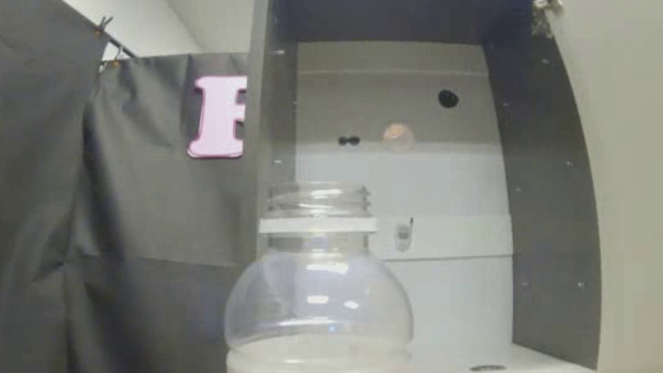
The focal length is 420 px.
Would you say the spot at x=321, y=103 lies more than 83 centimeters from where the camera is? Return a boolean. false
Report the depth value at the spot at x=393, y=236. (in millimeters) ~420 millimeters
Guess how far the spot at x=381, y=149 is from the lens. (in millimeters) ~445 millimeters
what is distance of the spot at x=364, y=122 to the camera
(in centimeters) ~45.3 centimeters
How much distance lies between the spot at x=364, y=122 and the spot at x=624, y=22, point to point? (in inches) ~12.1 inches
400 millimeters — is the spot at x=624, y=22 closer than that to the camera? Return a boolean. true
